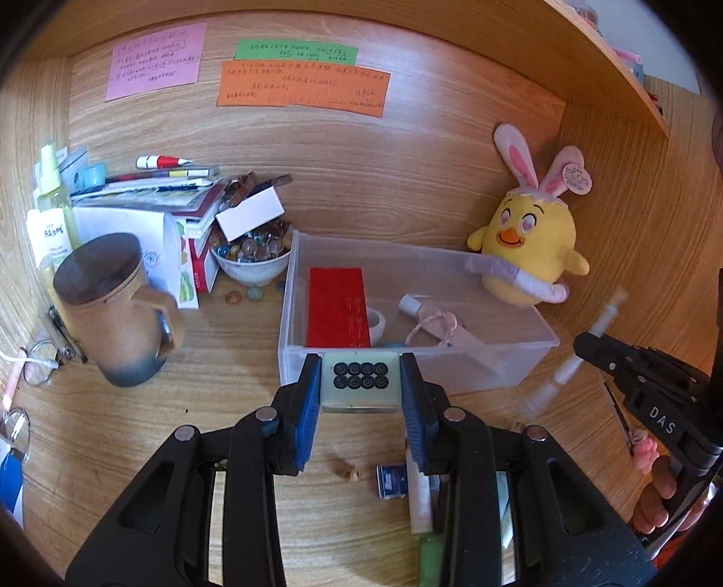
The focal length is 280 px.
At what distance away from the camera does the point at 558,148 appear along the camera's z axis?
0.346m

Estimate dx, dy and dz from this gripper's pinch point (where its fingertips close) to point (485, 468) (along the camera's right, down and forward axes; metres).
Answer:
(0.029, 0.006, -0.081)

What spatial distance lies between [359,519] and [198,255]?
286 millimetres

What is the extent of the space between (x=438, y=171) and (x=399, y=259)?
0.527ft

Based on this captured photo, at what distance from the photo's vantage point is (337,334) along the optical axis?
0.777 ft

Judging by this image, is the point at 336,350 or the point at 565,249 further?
the point at 565,249

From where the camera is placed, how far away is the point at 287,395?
88 millimetres

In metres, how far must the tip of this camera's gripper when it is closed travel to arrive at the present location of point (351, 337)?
0.106

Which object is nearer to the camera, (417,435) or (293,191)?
(417,435)

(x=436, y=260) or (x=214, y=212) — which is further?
(x=436, y=260)

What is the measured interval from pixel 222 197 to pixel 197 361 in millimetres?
187

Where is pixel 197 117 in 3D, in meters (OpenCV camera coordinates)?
(-0.201, -0.214, 0.245)

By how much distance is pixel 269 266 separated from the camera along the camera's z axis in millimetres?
288

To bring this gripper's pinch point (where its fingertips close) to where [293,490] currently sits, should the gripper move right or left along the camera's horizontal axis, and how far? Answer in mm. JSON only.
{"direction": "left", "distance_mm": 48}

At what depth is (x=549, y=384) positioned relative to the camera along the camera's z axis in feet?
0.881

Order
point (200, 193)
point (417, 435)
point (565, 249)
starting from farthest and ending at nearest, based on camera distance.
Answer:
point (565, 249), point (200, 193), point (417, 435)

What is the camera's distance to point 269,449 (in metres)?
0.063

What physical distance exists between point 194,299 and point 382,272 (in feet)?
0.726

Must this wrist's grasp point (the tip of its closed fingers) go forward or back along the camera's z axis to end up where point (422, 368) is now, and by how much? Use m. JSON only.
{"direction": "forward", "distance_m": 0.070}

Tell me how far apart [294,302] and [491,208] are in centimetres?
37.3

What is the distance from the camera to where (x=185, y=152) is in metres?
0.268

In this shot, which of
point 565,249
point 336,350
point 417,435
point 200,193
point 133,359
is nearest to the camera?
point 417,435

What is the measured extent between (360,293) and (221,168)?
0.240 metres

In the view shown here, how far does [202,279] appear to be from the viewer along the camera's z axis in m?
0.269

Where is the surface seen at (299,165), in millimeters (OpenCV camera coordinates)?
(-79, -161, 323)

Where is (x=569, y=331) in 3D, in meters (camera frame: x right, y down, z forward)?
(0.339, 0.065, 0.356)

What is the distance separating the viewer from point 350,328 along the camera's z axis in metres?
0.242
